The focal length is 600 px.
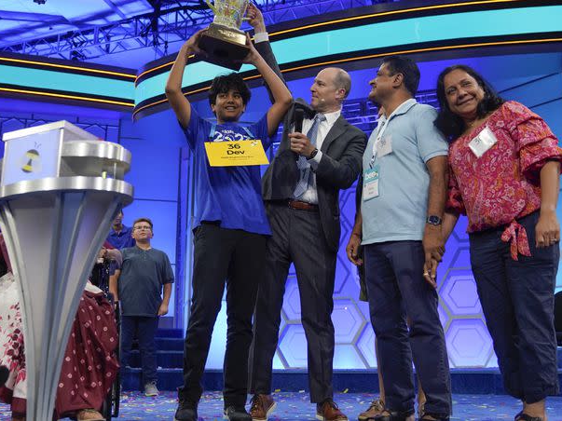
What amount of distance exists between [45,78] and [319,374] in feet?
19.3

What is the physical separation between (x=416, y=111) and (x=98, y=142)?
4.19 ft

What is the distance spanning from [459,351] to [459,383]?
166 centimetres

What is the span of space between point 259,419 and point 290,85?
3.90 meters

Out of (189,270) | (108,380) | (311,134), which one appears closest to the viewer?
(108,380)

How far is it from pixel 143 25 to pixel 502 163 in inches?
345

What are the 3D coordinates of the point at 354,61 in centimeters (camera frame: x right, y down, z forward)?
(64, -131, 522)

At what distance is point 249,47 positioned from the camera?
2455 mm

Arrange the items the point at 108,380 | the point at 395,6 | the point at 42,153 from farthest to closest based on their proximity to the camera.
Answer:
the point at 395,6 → the point at 108,380 → the point at 42,153

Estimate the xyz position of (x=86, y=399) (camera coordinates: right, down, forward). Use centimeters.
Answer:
(-66, 64, 204)

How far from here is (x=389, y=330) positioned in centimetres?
209

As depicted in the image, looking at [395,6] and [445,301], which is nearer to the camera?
[395,6]

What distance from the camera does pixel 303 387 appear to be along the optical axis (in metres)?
4.75

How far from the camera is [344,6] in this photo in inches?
364

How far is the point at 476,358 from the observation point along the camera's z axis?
5.84 m

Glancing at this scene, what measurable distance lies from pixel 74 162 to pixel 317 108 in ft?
5.05

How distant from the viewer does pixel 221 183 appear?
2343mm

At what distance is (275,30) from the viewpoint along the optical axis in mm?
5646

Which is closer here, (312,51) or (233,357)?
(233,357)

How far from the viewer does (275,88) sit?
2457 millimetres

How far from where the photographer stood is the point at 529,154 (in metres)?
1.89

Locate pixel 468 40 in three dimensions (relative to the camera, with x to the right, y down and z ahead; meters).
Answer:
(1.56, -1.42, 4.97)

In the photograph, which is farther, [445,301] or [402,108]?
[445,301]
